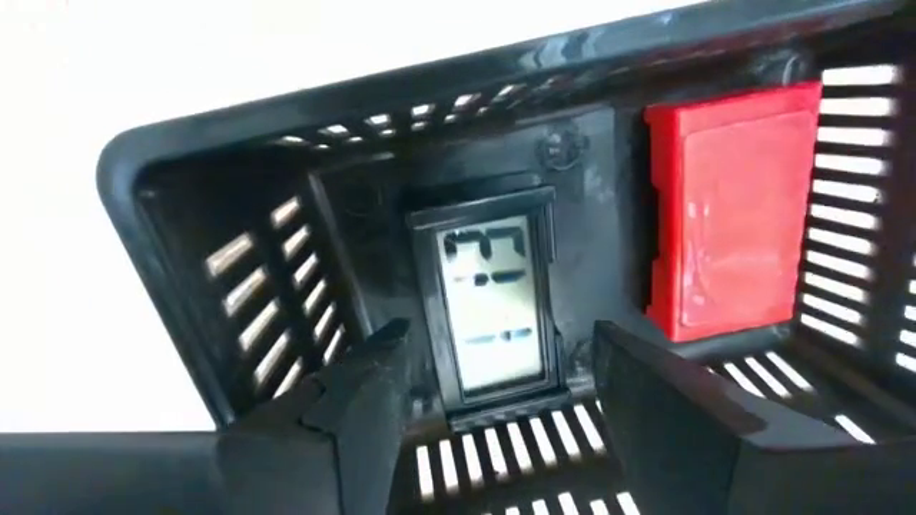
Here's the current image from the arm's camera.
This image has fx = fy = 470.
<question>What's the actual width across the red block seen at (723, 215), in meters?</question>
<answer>My estimate is 0.035 meters.</answer>
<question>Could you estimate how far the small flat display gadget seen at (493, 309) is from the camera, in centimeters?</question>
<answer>Roughly 12.0 centimeters from the viewpoint.</answer>
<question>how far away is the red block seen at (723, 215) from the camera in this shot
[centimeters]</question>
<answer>11.3 centimeters from the camera.</answer>
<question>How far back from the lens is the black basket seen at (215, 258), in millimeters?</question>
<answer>Depth: 73 millimeters.</answer>
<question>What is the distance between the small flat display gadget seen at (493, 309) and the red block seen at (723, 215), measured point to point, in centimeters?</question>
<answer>About 6.1 centimeters, straight-line.</answer>
